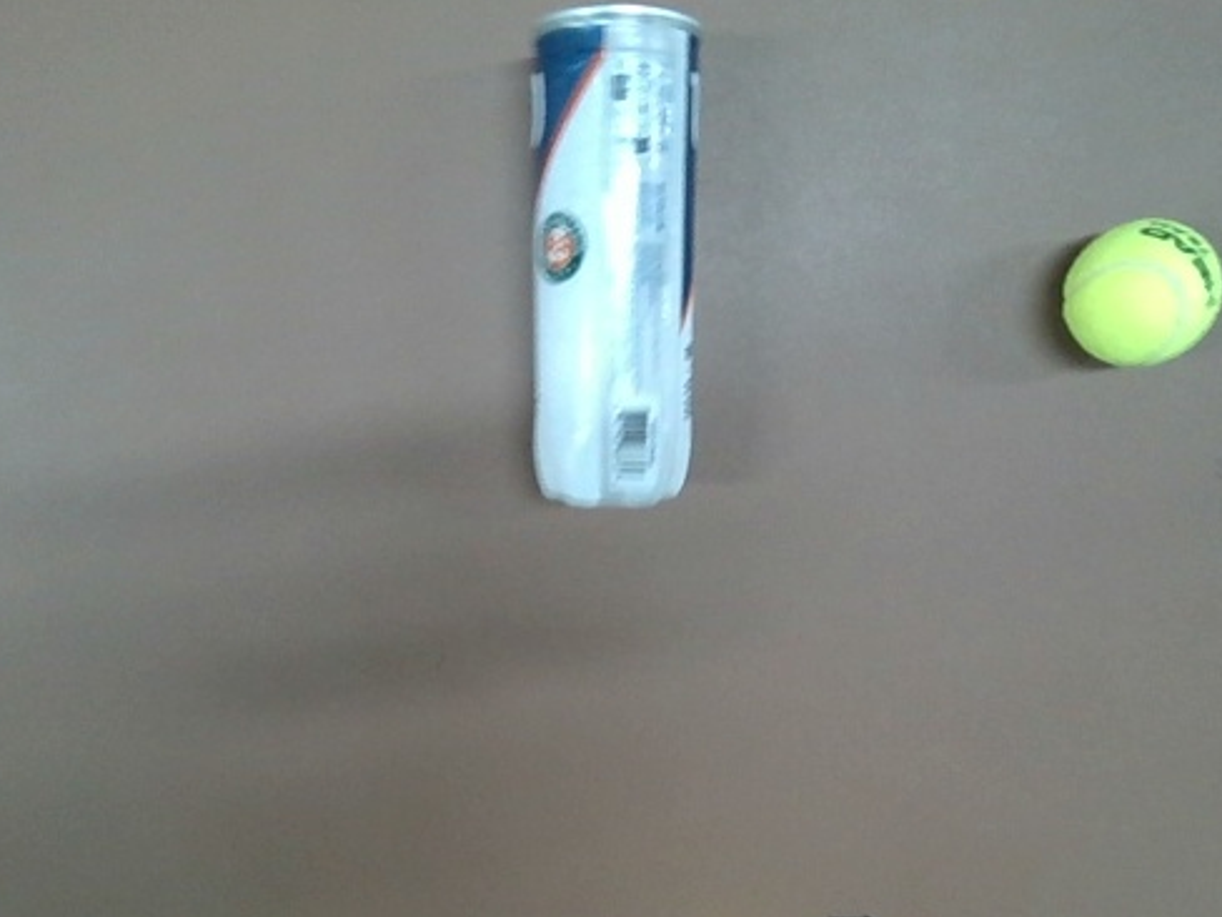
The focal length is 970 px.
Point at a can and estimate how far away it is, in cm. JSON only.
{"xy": [614, 134], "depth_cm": 40.9}
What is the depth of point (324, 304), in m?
0.493
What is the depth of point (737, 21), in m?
0.454
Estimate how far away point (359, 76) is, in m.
0.464
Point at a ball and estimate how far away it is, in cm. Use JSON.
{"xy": [1143, 289], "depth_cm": 43.0}
